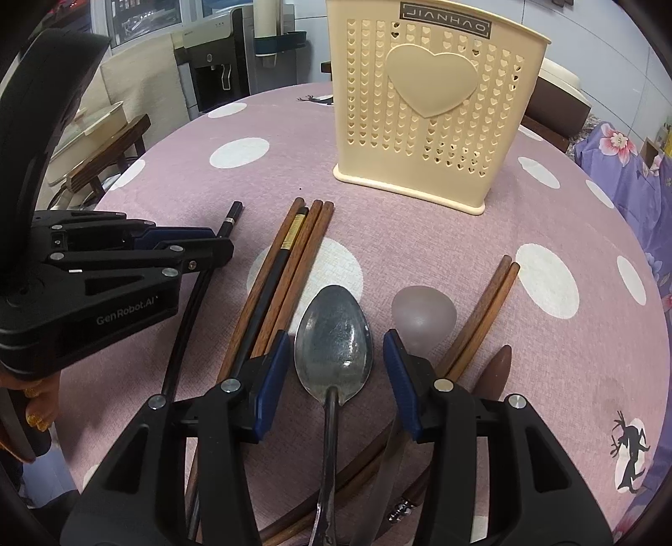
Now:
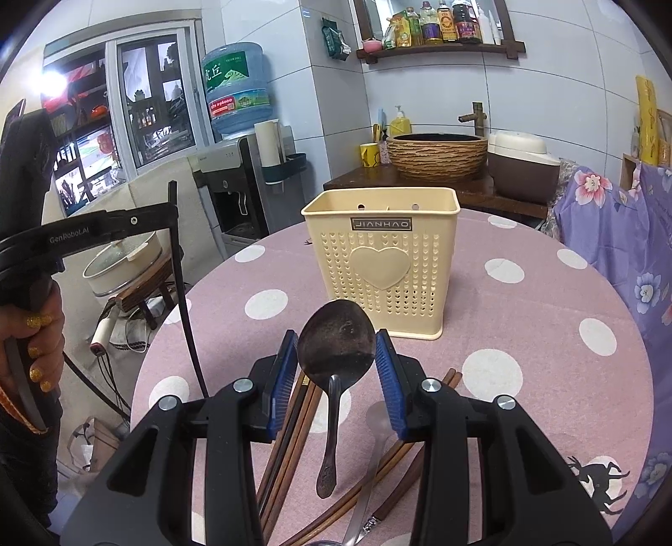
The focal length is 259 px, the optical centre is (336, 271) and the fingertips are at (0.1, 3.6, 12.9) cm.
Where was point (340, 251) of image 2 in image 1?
[373, 47]
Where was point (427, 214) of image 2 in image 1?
[513, 26]
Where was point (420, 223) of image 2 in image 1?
[502, 34]
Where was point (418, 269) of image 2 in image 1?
[485, 97]
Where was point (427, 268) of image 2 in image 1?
[498, 99]
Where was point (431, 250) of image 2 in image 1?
[509, 75]
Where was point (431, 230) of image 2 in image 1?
[515, 48]
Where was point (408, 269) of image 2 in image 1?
[472, 93]
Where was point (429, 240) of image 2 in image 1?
[509, 59]
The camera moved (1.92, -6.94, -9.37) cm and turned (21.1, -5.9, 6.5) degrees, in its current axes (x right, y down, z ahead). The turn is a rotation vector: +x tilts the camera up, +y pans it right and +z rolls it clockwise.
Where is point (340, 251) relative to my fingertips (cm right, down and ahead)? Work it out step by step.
Match in image 1: (373, 47)
Lens distortion: too large to triangulate
Estimated depth ≈ 24.4 cm
Right of the camera = (x - centre x) * depth / focal length = (340 - 336) * 24.4 / 259 = 0.4 cm
Down from the camera = (y - centre y) * depth / focal length = (251 - 271) * 24.4 / 259 = -1.9 cm
Offset = (right, down, depth) - fingertips = (0.4, -1.9, 24.4) - (0.1, 3.6, 12.9) = (0.3, -5.5, 11.5) cm
Between the fingers? no
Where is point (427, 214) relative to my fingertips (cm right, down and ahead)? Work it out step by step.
Match in image 1: (513, 26)
Lens distortion: too large to triangulate
Estimated depth ≈ 19.3 cm
Right of the camera ≈ 7.2 cm
Down from the camera ≈ -4.5 cm
Offset = (right, down, depth) - fingertips = (7.2, -4.5, 19.3) - (0.1, 3.6, 12.9) = (7.1, -8.1, 6.4) cm
Between the fingers? no
